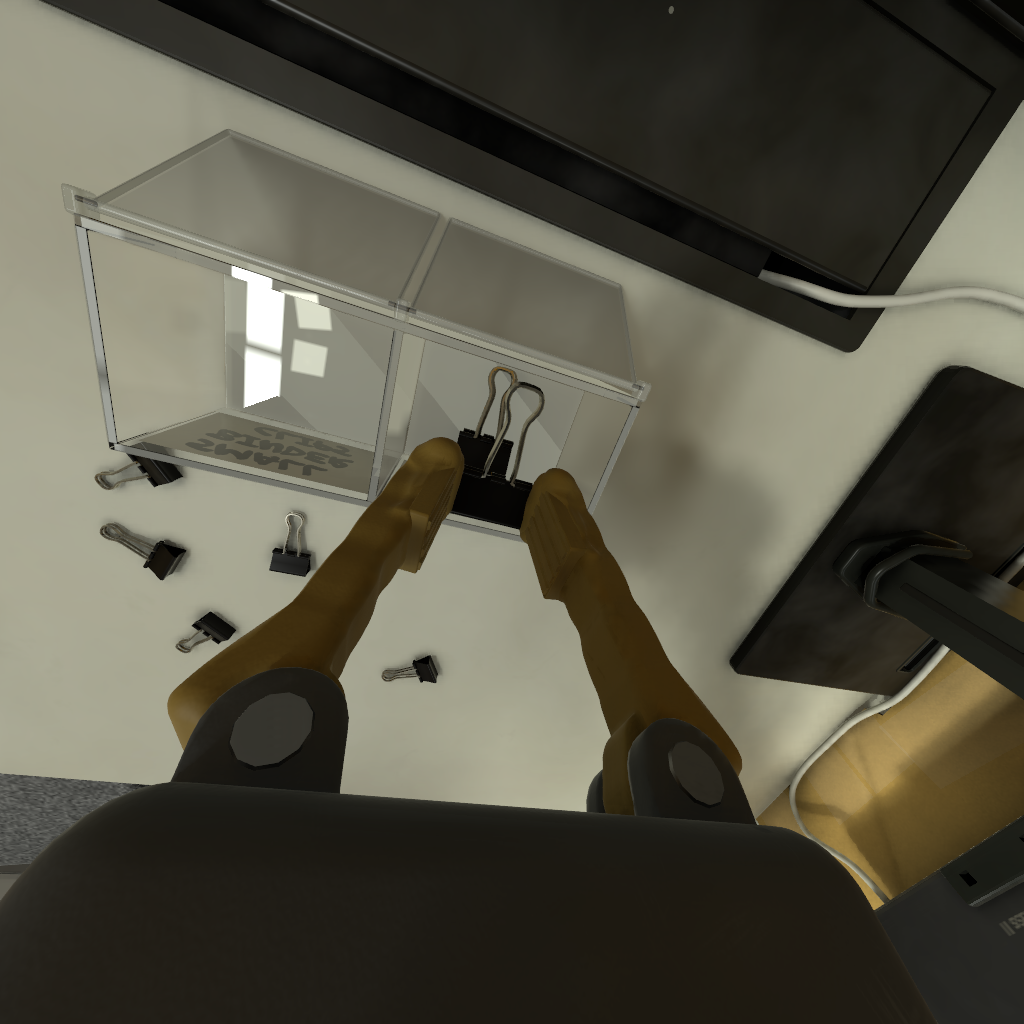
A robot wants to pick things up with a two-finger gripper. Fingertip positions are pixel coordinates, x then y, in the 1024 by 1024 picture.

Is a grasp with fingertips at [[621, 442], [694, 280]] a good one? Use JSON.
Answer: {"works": false, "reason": "slips"}

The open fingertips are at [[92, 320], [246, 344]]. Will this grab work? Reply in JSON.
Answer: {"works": true}

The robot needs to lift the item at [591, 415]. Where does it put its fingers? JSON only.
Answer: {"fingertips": [[366, 419], [432, 411]]}

